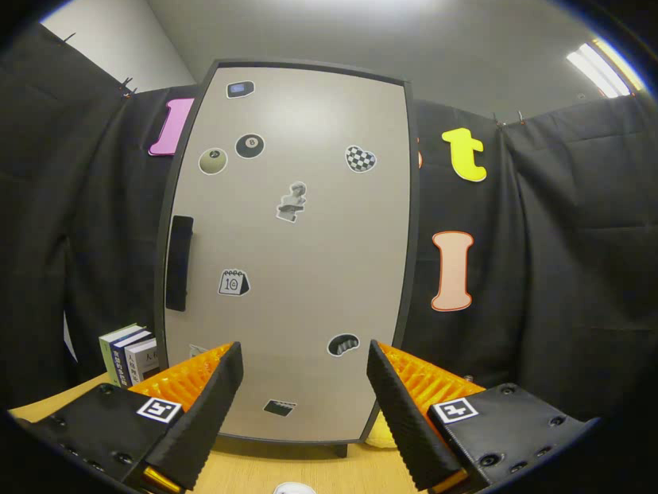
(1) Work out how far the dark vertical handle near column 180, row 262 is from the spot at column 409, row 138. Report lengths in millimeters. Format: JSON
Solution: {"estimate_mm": 415}
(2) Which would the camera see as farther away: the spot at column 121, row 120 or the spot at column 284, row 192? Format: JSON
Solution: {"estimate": "spot at column 121, row 120"}
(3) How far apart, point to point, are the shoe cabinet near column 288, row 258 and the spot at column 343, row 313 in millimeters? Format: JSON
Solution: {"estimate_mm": 123}
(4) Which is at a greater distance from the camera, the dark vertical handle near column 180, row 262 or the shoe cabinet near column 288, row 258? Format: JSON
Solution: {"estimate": "shoe cabinet"}
